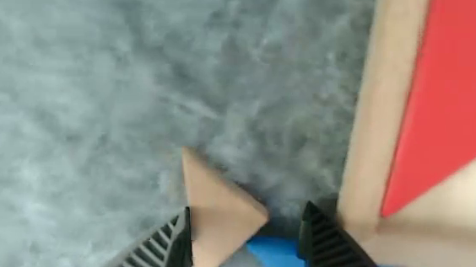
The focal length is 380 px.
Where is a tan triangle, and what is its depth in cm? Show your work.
Position in the image: (219, 219)
Opposite edges: (192, 215), (263, 207)
Size in the image = √((263 − 192)² + (215 − 207)²) = 71 px
True size ≈ 2.3 cm
Distance from the camera = focal length × true size ÷ size in the image = 380 × 2.3 ÷ 71 = 12.3 cm
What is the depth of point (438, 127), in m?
0.109
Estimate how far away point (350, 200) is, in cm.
11.6
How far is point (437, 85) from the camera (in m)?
0.105
